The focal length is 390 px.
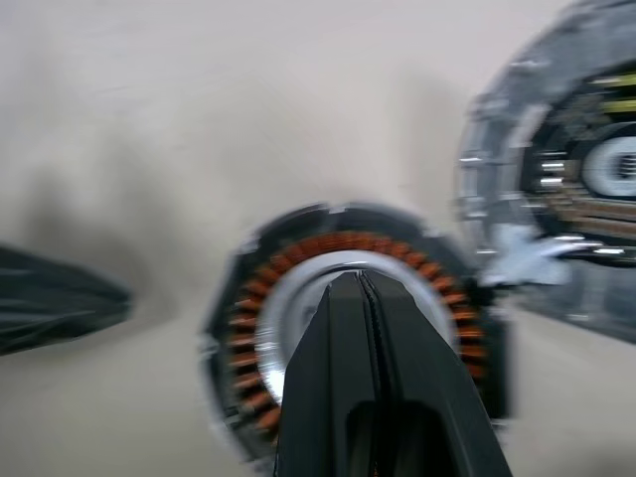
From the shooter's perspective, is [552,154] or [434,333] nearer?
[434,333]

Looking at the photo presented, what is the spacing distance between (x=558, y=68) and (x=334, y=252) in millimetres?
88

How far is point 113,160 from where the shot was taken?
0.18 metres

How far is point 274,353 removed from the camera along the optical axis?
0.11m

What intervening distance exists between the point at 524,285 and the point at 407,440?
79mm

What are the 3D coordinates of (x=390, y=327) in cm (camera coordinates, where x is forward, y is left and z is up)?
(7.0, -1.4, -1.6)

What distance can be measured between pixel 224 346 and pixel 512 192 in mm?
102

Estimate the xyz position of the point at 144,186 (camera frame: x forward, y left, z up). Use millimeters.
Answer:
(170, 73, 22)

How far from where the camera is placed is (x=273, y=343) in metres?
0.11

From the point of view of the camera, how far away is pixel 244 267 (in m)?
0.12

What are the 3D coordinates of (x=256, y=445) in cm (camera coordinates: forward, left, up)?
(10.0, 1.4, -5.4)

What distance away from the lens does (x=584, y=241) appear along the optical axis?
113 mm

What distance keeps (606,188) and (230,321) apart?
11.4 centimetres

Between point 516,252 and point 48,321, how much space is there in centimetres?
14.1

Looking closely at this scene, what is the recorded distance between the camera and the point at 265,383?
0.342 ft

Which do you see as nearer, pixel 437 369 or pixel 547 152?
pixel 437 369

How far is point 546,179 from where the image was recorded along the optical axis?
0.401ft

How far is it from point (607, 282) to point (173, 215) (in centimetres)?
15.2

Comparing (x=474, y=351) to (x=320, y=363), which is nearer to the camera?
(x=320, y=363)

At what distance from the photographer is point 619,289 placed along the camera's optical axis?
4.14 inches

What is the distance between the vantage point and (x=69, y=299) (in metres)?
0.12
